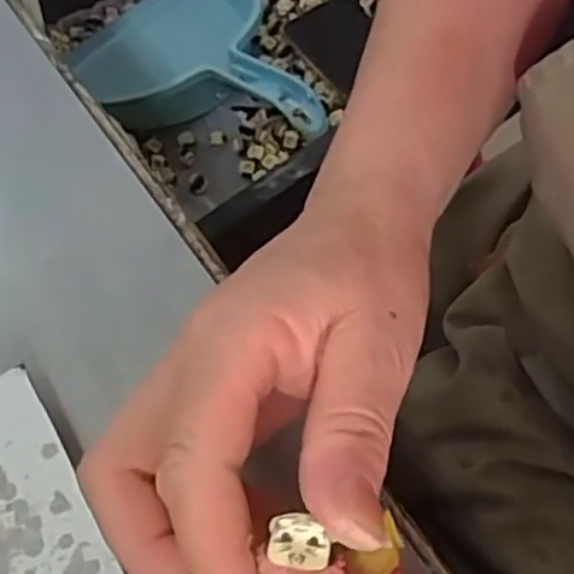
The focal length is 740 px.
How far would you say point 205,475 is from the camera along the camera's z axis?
0.167 meters

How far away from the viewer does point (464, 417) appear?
35.6 cm

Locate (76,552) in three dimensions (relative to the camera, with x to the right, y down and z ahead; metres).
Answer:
(-0.068, 0.087, 0.232)

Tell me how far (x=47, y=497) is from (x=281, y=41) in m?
0.597

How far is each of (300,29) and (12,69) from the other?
43.9cm

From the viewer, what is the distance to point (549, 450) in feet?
1.120

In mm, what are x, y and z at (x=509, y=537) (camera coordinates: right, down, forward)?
(105, 119, 336)

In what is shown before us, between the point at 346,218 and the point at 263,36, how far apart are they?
1.897 feet

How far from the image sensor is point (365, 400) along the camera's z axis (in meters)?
0.183

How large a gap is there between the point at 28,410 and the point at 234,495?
4.62 inches

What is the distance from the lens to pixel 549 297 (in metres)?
0.345

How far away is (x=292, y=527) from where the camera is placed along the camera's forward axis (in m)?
0.162

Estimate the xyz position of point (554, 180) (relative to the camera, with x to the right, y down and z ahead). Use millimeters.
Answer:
(97, -37, 276)

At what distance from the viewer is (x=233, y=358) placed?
182mm

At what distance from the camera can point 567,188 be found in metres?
0.269

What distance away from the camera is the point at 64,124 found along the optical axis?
33.1cm
